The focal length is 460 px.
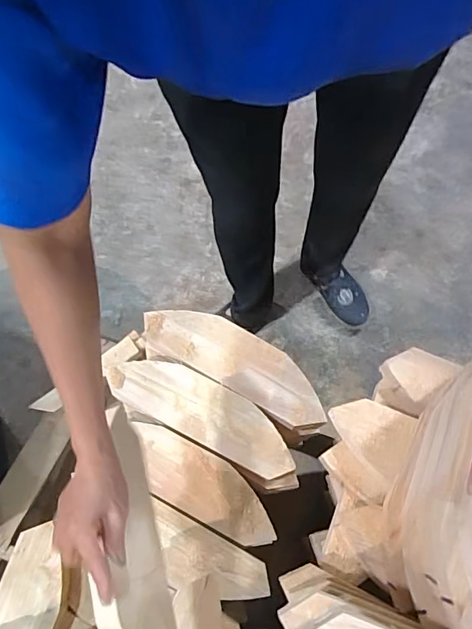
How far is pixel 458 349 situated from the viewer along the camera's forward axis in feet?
3.62

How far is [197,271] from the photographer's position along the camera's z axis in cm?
124.4

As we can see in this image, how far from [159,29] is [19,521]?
0.95 meters

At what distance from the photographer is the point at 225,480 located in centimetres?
63.5

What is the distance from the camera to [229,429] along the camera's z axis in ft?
2.20

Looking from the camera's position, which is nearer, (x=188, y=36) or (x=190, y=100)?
(x=188, y=36)

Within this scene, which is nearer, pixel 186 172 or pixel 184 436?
pixel 184 436

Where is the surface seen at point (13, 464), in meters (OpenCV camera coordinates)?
(-0.486, 0.330, 0.935)

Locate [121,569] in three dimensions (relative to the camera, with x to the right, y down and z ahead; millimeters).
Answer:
(-121, 269, 433)

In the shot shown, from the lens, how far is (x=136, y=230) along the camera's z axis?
1.28 metres

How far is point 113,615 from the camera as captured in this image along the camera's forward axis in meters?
0.41

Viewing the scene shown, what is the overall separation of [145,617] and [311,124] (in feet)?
4.08

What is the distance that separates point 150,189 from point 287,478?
0.94 metres

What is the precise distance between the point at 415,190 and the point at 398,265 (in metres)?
0.21

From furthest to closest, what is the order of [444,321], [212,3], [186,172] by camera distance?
[186,172]
[444,321]
[212,3]

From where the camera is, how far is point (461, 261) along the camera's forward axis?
121.5cm

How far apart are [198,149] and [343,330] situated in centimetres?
61.4

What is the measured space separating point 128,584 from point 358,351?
83.5cm

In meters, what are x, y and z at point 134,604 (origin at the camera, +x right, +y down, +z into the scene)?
(-0.109, 0.310, 0.431)

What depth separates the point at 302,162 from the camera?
1.35m

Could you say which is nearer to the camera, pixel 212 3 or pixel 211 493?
pixel 212 3

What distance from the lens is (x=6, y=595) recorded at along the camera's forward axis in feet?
1.77

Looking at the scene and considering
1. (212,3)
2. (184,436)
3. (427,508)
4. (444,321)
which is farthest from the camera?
(444,321)
